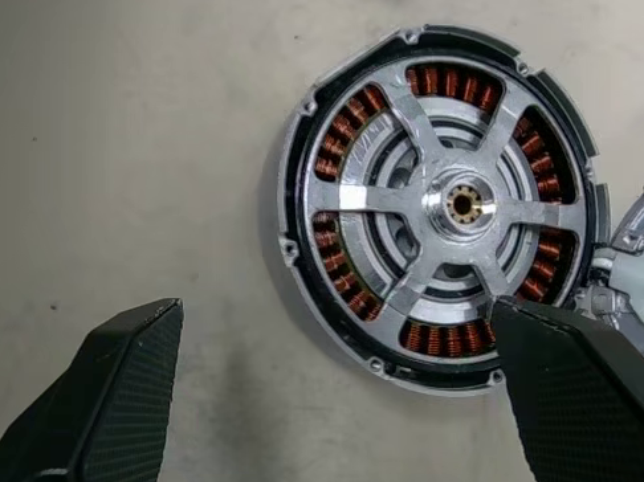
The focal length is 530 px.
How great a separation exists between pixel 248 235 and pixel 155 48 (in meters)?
0.056

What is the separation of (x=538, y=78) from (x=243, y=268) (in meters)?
0.096

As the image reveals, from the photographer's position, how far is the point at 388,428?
0.487 feet

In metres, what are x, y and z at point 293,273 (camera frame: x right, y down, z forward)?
(-0.007, 0.008, 0.134)

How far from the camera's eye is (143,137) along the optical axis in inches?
5.23

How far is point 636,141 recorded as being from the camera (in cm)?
19.0

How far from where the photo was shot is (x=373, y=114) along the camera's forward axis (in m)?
0.140

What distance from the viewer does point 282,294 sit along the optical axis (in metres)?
0.141

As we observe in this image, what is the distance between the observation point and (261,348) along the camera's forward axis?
0.137 metres

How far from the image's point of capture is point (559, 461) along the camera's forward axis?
7.8 cm

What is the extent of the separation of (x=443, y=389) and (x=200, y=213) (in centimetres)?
7.8

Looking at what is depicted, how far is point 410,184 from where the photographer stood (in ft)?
0.452

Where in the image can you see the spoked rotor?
[441, 212]

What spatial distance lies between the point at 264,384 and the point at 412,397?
0.146ft

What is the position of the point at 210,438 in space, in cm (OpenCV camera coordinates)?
(-2.9, 5.1, 13.1)
